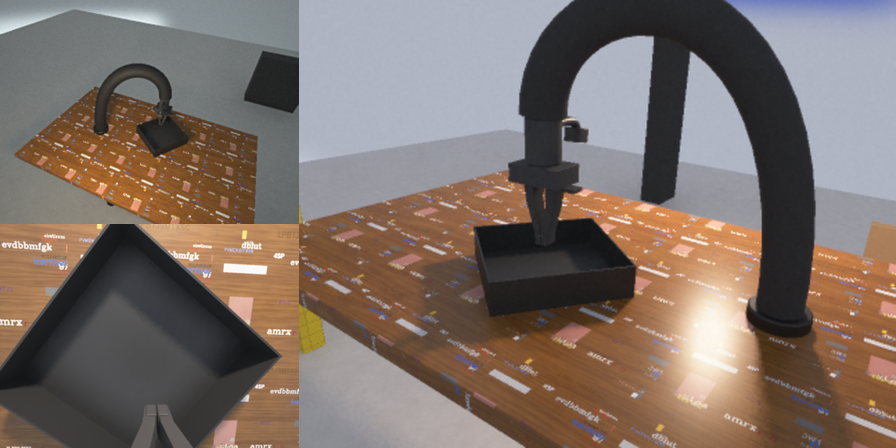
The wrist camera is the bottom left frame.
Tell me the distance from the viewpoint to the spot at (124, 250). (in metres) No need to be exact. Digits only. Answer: 0.19
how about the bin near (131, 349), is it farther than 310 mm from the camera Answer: No
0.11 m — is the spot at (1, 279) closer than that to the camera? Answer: No
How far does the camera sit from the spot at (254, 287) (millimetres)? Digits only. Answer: 209
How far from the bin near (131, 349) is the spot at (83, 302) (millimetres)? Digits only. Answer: 82
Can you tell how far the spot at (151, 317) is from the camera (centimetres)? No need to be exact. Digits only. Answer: 20
